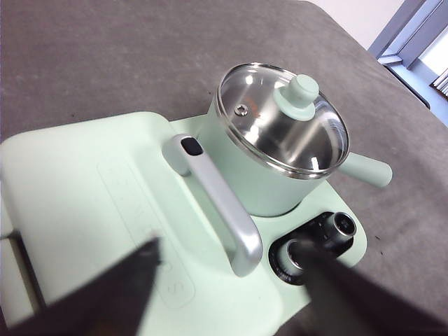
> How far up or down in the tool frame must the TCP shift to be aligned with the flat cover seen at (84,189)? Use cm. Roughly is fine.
4 centimetres down.
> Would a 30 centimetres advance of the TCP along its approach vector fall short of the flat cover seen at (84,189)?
No.
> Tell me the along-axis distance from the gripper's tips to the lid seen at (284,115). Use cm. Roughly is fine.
22 centimetres.
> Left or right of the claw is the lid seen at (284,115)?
Right.
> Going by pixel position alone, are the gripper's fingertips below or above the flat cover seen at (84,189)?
Below.
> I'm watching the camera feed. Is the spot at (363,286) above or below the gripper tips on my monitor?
Below.
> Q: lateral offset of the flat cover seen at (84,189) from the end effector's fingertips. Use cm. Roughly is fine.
12 centimetres left.
